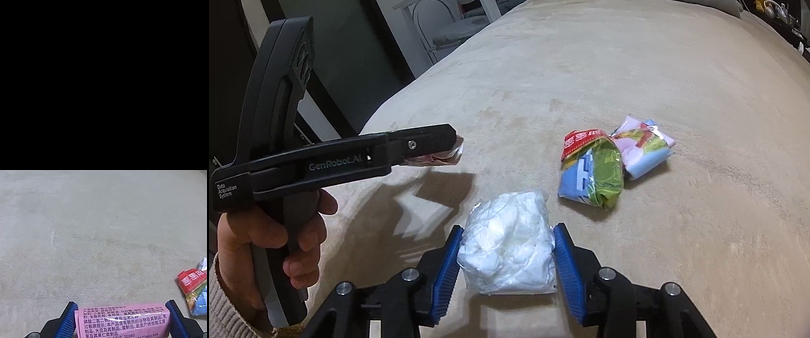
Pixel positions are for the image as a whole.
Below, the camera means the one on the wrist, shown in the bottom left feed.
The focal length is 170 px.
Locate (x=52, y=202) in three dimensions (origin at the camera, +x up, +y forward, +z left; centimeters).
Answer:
(8.8, 26.5, 8.7)

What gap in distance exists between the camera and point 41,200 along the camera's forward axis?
0.865 feet

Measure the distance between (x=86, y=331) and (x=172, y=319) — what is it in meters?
0.056

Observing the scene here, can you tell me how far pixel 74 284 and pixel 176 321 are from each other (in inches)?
4.60

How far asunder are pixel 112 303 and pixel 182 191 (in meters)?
0.410

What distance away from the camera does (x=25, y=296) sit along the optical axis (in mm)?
159

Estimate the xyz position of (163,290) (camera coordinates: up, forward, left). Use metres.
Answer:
(-0.044, 0.192, -0.073)

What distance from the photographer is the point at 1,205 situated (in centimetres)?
24.5

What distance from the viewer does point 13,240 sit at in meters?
0.197

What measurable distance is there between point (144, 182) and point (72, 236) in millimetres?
294

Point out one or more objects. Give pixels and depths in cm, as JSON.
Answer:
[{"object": "pink wrapper", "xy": [122, 326], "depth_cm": 9.6}]

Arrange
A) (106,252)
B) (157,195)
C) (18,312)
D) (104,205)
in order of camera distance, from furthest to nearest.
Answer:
(157,195)
(104,205)
(106,252)
(18,312)

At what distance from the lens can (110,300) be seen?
174 mm

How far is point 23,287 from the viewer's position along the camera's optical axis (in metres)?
0.163

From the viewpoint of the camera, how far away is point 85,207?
0.268 meters

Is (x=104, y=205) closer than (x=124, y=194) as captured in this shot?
Yes

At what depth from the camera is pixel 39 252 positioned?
19.2 cm

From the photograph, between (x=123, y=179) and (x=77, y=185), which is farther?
(x=123, y=179)
